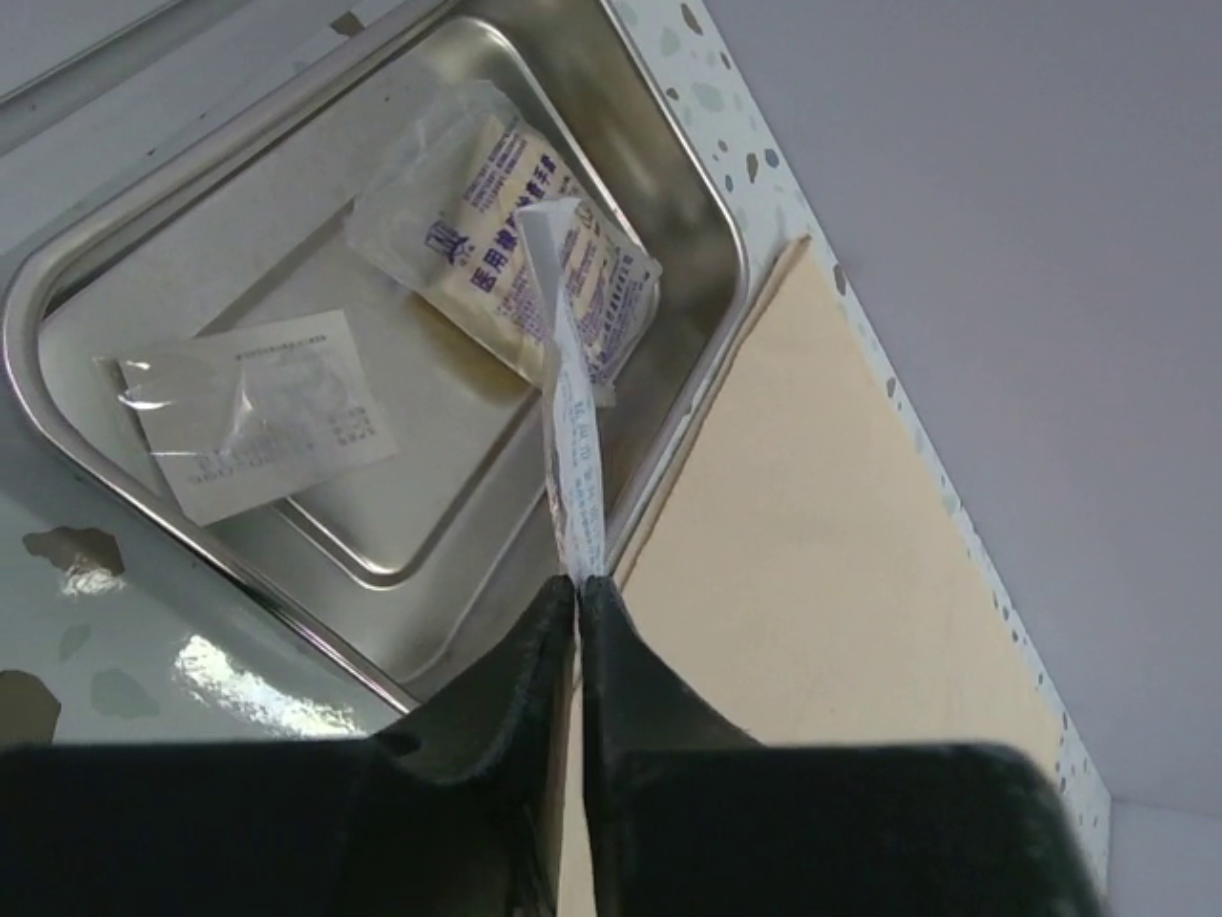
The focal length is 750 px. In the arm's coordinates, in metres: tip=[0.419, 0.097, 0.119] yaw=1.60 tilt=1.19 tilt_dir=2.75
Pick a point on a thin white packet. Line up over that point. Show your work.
Thin white packet: pixel (569, 425)
Spot straight below the gripper: (335, 588)
Error right in the image ≈ -0.010 m (measured parallel to the ground, though from here the point appears right of the landing spot)
Error up in the image ≈ 0.030 m
Image right, in the arm's axes = (cos(yaw), sin(yaw)) = (cos(1.60), sin(1.60)) = (-0.029, 1.000)
Image up, in the arm's axes = (-sin(yaw), cos(yaw)) = (-1.000, -0.029)
Move = error right · image right + error up · image up = -0.010 · (-0.029, 1.000) + 0.030 · (-1.000, -0.029) = (-0.030, -0.011) m
Goal = tip + move = (0.419, 0.097) + (-0.030, -0.011) = (0.389, 0.086) m
Distance to move = √((-0.030)² + (-0.011)²) = 0.032 m
Lined up already (within 0.02 m)? 0.032 ≥ 0.02, so no
